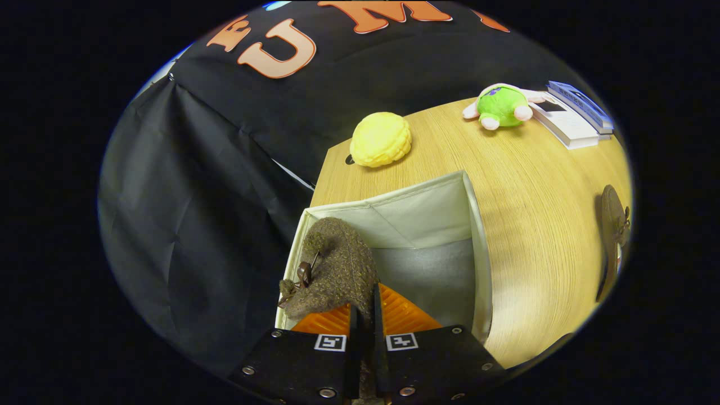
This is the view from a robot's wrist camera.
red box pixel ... Not in view.
camera range to the spot at (308,198) ... 961 mm.
pixel of the fuzzy brown low shoe ... (337,270)
